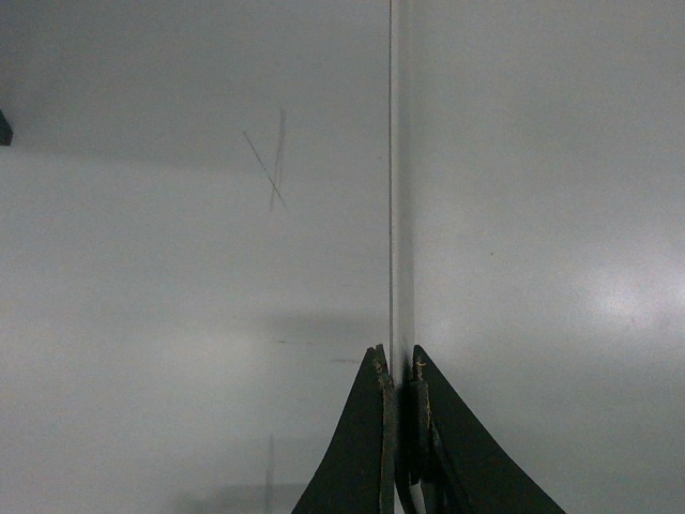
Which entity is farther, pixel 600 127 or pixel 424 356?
pixel 600 127

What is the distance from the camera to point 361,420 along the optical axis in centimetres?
7.5

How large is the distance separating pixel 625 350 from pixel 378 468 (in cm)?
8.4

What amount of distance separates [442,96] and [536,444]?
101 mm

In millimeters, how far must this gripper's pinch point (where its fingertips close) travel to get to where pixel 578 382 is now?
51

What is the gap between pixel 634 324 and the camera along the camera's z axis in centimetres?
11.6

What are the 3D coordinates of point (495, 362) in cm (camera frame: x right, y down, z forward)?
(3.6, 2.5, 10.9)

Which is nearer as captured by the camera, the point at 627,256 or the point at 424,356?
the point at 424,356

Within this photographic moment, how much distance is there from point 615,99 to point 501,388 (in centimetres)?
9.4

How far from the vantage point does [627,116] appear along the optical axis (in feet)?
0.422

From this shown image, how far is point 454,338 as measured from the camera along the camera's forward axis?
0.112 m

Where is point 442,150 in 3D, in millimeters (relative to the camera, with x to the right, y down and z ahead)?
(27, -34, 126)

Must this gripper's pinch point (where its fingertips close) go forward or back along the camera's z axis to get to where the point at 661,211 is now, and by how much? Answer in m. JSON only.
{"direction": "forward", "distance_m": 0.027}

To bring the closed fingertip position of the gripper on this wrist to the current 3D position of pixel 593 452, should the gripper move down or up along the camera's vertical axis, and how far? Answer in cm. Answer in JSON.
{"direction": "down", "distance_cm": 2.4}

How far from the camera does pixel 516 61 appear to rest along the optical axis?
0.433 feet

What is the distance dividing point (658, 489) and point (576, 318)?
0.046 metres

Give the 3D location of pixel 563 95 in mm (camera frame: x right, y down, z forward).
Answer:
(64, -51, 128)

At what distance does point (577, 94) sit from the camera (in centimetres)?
12.9

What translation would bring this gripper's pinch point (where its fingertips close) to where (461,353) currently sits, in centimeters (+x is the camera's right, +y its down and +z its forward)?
(2.0, 0.0, 1.0)

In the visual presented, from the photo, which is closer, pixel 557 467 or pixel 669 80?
pixel 557 467

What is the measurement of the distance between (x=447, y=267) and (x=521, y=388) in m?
0.036

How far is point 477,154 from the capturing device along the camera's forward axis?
12.3cm

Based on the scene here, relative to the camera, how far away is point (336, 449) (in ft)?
0.226

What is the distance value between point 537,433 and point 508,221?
0.055 m

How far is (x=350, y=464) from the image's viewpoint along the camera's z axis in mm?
66
